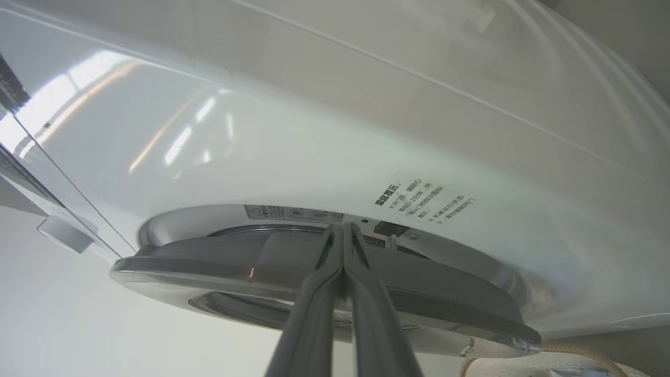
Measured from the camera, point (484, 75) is 15 cm away.
